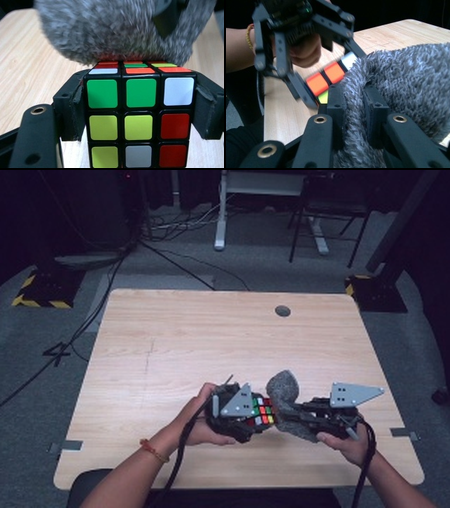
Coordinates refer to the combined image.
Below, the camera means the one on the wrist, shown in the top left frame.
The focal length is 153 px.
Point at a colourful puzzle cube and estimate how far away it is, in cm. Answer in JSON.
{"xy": [138, 115], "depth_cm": 8.0}
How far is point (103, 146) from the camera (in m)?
0.083
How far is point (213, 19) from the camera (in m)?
0.307
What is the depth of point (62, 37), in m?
0.093
